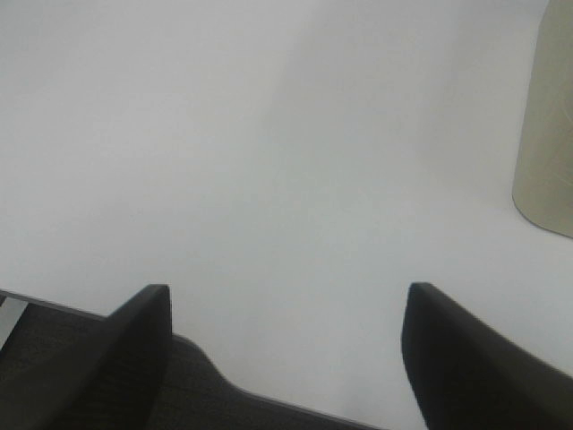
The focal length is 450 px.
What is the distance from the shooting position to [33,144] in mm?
419

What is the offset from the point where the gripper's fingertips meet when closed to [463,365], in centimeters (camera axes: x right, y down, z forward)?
(3.4, 0.1, -3.3)

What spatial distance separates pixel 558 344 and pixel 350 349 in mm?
149

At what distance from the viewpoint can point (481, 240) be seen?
36.7 centimetres

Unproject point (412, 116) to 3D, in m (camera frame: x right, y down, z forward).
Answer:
(0.122, -0.081, 0.437)

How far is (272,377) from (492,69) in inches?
14.84

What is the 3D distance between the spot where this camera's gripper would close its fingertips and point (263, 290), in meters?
0.228

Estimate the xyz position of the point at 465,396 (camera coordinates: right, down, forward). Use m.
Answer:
(0.034, 0.038, 0.087)

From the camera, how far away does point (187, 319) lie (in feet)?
1.095

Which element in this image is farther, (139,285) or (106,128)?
(106,128)

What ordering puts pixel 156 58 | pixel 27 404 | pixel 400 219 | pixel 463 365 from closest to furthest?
pixel 27 404 < pixel 463 365 < pixel 400 219 < pixel 156 58

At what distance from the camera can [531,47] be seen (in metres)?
0.488

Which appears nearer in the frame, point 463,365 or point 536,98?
point 463,365

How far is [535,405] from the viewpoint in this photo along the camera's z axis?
0.066 m

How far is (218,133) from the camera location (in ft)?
1.396

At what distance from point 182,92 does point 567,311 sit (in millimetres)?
386

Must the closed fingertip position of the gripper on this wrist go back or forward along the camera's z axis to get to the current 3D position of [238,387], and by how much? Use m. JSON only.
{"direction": "forward", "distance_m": 0.189}

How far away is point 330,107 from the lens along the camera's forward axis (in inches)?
17.47

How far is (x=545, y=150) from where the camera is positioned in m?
0.322

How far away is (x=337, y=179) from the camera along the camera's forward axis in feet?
1.307

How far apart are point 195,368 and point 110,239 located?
0.421 feet

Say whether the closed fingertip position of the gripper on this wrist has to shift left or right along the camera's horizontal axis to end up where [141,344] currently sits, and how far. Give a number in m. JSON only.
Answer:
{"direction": "left", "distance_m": 0.031}

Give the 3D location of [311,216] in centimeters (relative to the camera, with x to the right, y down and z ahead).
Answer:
(2.1, 1.4, 37.9)

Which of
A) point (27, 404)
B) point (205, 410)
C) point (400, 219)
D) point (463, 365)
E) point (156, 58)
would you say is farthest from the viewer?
point (156, 58)

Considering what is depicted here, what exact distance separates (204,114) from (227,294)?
0.611 feet

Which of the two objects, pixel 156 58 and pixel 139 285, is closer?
pixel 139 285

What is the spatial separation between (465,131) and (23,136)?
16.36 inches
